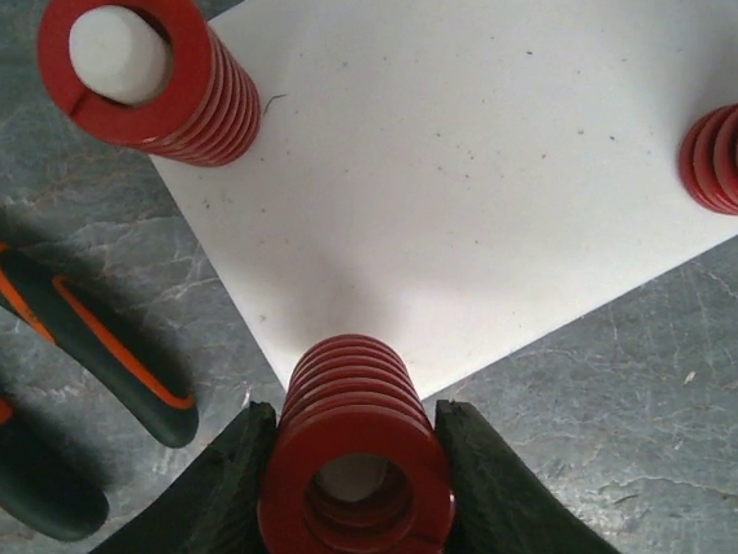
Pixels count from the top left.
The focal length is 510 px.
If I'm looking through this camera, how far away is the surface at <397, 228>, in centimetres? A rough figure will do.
14

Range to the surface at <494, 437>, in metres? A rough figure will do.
0.08

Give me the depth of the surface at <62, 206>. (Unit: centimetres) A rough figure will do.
15

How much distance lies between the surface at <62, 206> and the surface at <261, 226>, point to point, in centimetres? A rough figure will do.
6

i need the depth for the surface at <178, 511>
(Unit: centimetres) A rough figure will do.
6

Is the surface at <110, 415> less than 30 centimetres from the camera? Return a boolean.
True

